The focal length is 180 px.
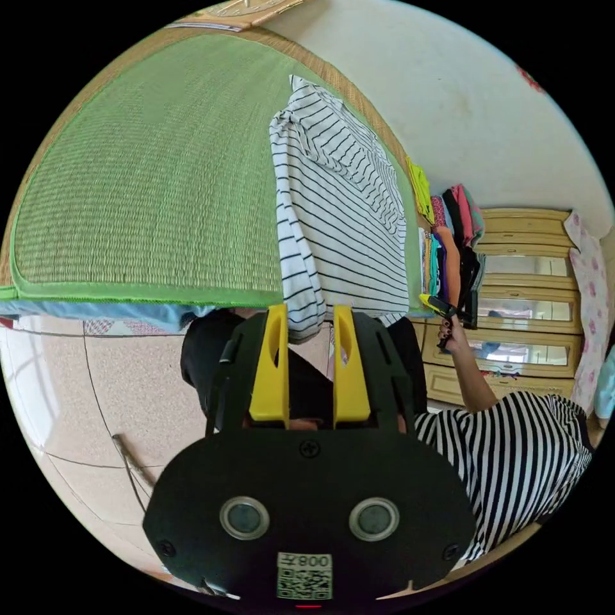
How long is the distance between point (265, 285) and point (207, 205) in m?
0.100

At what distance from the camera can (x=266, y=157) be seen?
0.174 m

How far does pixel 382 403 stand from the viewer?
0.211ft

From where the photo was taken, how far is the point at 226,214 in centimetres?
15.0

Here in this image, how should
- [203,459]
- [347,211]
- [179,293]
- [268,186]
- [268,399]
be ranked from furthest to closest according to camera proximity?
[347,211]
[268,186]
[179,293]
[268,399]
[203,459]

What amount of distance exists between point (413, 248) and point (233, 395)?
73.4 cm

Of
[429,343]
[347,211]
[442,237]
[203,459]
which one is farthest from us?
[429,343]

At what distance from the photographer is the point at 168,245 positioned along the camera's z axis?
117 mm

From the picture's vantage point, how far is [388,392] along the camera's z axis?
0.068 metres

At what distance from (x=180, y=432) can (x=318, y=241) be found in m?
0.791

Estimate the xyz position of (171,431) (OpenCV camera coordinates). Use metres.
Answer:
(-0.521, 0.442, 0.468)

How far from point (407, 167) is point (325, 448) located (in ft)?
3.617

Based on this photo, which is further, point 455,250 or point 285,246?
point 455,250

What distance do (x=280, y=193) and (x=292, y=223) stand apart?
43mm

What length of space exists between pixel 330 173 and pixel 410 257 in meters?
0.453

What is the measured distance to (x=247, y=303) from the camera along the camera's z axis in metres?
0.167

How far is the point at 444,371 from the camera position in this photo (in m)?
1.177

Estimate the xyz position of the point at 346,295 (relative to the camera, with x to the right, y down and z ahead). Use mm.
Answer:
(54, -28, 263)

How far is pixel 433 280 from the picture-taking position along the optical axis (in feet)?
2.110

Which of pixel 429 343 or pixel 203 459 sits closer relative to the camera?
pixel 203 459

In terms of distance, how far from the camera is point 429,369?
1.256 meters

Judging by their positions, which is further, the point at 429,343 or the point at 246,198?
the point at 429,343

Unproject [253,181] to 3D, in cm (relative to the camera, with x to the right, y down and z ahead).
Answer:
(-6.4, -15.0, 16.7)
